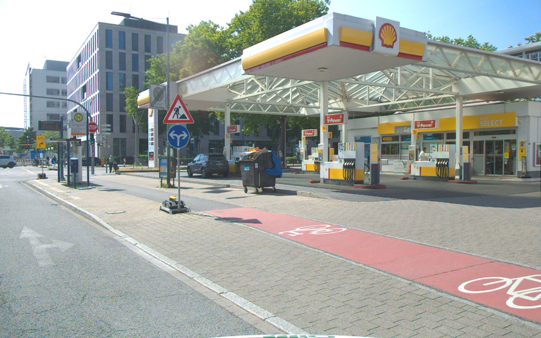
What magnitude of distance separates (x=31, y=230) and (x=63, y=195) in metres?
8.94

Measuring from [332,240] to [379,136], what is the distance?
29.4m

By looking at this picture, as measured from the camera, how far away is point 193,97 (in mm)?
30740

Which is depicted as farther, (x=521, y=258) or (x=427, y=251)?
(x=427, y=251)

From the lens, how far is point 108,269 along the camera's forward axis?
650 centimetres

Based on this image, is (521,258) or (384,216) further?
(384,216)

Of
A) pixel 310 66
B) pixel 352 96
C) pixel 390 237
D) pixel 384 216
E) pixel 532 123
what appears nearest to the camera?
pixel 390 237

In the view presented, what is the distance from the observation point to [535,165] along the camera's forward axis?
26.8m

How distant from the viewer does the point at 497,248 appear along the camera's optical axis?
700cm

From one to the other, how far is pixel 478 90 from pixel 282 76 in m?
13.4

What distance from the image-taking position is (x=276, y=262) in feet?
21.7

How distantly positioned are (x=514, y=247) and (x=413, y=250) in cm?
154

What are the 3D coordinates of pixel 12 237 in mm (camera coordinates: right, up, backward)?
(-5203, -1351, -9012)

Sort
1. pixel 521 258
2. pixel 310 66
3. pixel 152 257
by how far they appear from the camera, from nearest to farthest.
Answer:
pixel 521 258, pixel 152 257, pixel 310 66

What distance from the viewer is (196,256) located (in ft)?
23.8

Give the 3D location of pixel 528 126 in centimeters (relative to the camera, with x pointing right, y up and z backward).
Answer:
(1466, 220, -2629)

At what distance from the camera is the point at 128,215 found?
12112 millimetres

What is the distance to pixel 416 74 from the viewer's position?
1055 inches

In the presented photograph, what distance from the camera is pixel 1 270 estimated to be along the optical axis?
21.0 feet

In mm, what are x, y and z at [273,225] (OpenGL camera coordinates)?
(-28, -1208, -9729)

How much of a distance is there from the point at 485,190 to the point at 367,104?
1775 cm

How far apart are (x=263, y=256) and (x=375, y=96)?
33.9 meters

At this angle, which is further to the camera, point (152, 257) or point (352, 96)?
point (352, 96)
